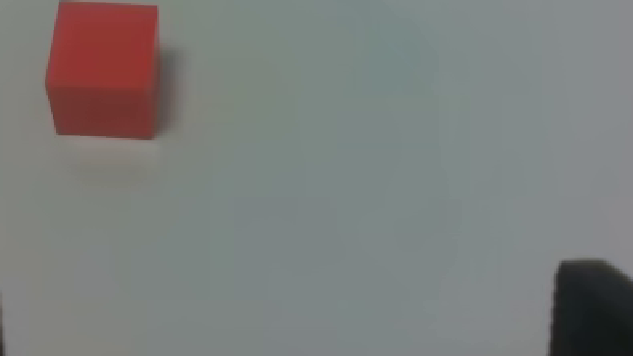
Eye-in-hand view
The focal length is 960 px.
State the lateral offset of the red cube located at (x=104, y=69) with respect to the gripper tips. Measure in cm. left 5.3
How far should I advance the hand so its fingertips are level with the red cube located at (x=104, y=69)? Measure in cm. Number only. 24.9
